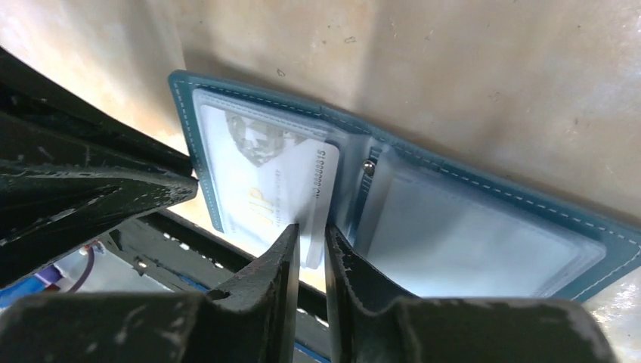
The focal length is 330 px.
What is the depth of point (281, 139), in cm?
11.5
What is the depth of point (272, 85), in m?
0.115
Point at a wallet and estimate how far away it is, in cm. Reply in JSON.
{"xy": [468, 236], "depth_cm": 10.5}
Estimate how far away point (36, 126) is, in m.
0.089
